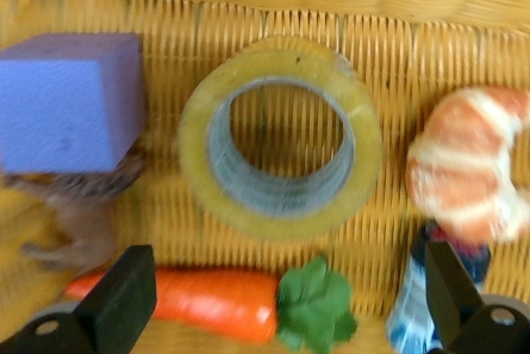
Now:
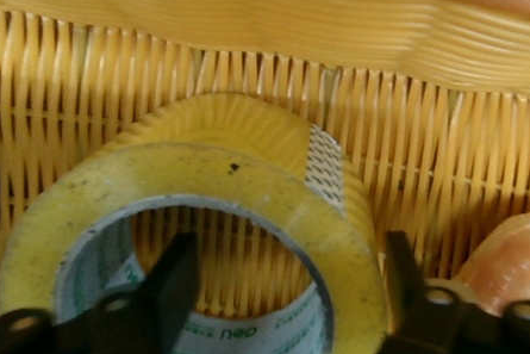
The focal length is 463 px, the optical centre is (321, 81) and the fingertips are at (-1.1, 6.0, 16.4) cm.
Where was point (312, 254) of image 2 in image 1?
[340, 105]
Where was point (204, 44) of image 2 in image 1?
[267, 7]
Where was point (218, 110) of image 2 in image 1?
[281, 41]
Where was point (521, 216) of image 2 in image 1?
[456, 91]
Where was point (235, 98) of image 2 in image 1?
[287, 37]
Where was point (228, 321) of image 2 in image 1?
[289, 178]
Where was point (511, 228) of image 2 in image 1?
[451, 96]
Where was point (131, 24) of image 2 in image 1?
out of view
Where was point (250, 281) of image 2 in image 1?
[301, 155]
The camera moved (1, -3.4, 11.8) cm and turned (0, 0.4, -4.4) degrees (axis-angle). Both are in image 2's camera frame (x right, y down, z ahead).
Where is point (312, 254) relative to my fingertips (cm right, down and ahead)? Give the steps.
Same point in image 1: (340, 105)
Lens distortion: small
With the camera's turn undone = (340, 105) rotated by (0, -0.4, 4.4) degrees = (335, 106)
Shift in y = 106 - 254 = -148 px
Pixels from centre = 106 - 81 = 25 px
Depth = (focal length * move down - pixels from centre * move ahead) / shift = (463 * (-3.4) - 25 * 11.8) / (-148) = (-1574.2 - 295) / (-148) = -1869.2 / (-148) = 12.6 cm
Right of the camera = (x - centre x) * depth / focal length = (312 - 321) * 12.6 / 463 = -0.2 cm
Down from the camera = (y - centre y) * depth / focal length = (254 - 81) * 12.6 / 463 = 4.7 cm
From the fingertips = (right, down, depth) - fingertips = (-0.2, 4.7, 12.6) - (-1.1, 6.0, 16.4) = (0.9, -1.3, -3.8) cm
Between the fingers? maybe
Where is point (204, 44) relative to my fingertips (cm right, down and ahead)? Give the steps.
Same point in image 1: (267, 7)
Lens distortion: small
With the camera's turn undone = (267, 7) rotated by (0, -0.4, 4.4) degrees = (270, 3)
Shift in x = 270 - 204 = 66 px
Pixels from centre = 270 - 321 = -51 px
Depth = (focal length * move right - pixels from centre * move ahead) / shift = (463 * 1 - (-51) * 11.8) / 66 = (463 - (-601.8)) / 66 = 1064.8 / 66 = 16.1 cm
Right of the camera = (x - centre x) * depth / focal length = (204 - 321) * 16.1 / 463 = -4.1 cm
Down from the camera = (y - centre y) * depth / focal length = (44 - 81) * 16.1 / 463 = -1.3 cm
From the fingertips = (right, down, depth) - fingertips = (-4.1, -1.3, 16.1) - (-1.1, 6.0, 16.4) = (-3.0, -7.3, -0.3) cm
Between the fingers? no
